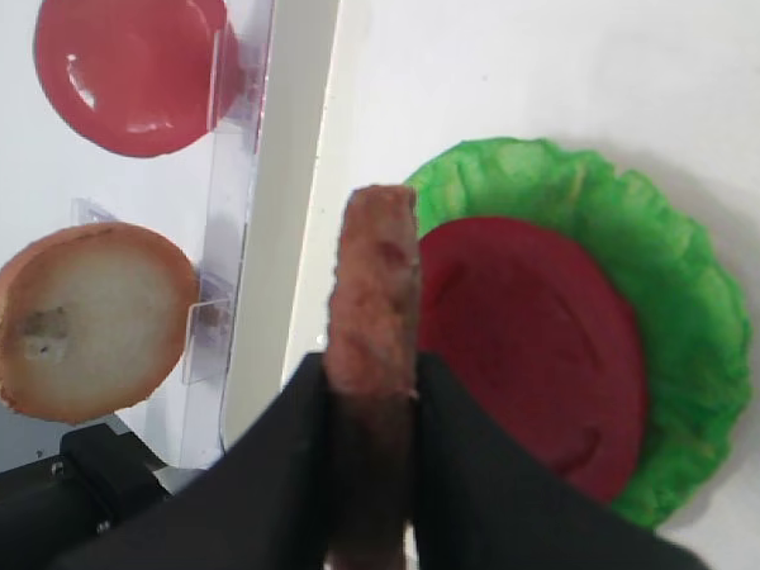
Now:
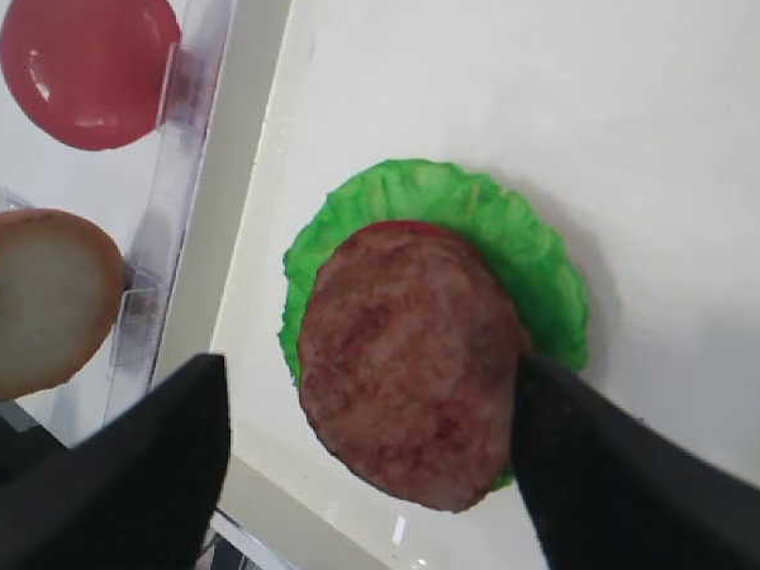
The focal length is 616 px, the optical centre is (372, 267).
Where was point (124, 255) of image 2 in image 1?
[195, 264]
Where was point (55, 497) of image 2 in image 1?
on the gripper
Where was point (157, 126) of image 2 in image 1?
[209, 125]
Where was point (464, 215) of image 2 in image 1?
[565, 206]
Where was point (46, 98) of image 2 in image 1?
[91, 106]
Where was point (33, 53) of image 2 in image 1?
[71, 59]
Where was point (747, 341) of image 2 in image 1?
out of view
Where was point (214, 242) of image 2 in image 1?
[280, 248]
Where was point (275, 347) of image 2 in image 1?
hidden
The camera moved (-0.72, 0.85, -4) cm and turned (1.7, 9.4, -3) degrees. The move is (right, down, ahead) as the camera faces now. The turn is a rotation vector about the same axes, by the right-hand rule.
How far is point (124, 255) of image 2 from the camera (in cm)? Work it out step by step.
Match in image 1: (195, 264)
Lens distortion: small
Corrected for the turn = (195, 264) rotated by (-1.7, -9.4, 3) degrees = (79, 270)
Parallax in x = 79 - 124 = -45 px
Pixels from centre = 79 - 372 = -293 px
Depth = (focal length * move right - pixels from centre * move ahead) / parallax = (616 * (-0.72) - (-293) * (-4)) / (-45) = (-443.52 - 1172) / (-45) = -1615.52 / (-45) = 35.9 cm
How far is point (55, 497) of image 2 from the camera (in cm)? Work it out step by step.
Match in image 1: it moves with the camera, so can't triangulate
Depth ~ 7.0 cm
